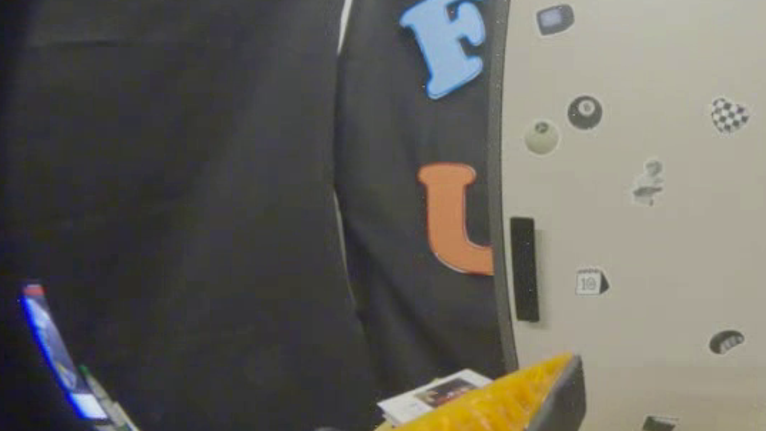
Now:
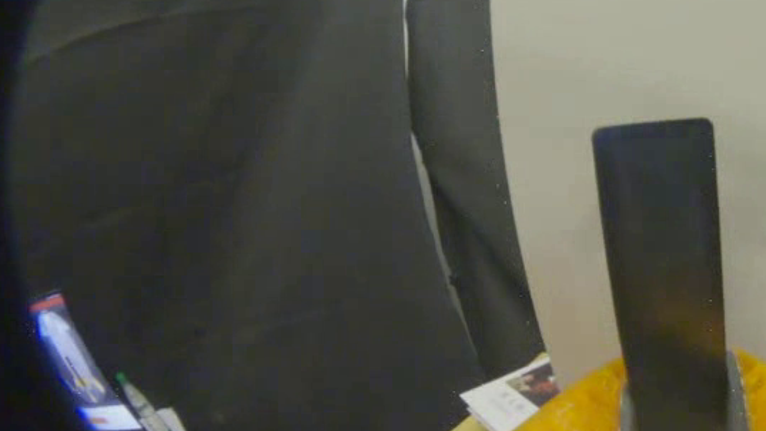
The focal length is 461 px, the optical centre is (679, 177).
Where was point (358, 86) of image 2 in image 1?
[294, 134]
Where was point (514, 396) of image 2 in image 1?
[420, 405]
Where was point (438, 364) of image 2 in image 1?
[344, 383]
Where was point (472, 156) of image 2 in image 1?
[381, 206]
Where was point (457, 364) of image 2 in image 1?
[361, 384]
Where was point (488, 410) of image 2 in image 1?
[400, 407]
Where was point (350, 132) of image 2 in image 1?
[284, 173]
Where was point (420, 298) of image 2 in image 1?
[329, 321]
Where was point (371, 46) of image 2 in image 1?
[307, 99]
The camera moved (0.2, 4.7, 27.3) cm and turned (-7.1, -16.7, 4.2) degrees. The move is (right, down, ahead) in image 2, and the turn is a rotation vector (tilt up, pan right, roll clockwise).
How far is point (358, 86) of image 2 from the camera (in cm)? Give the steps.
Same point in image 1: (294, 134)
Lens distortion: too large to triangulate
Depth by eye ≈ 83.3 cm
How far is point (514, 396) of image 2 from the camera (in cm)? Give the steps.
Same point in image 1: (420, 405)
Lens distortion: too large to triangulate
Depth by eye ≈ 59.1 cm
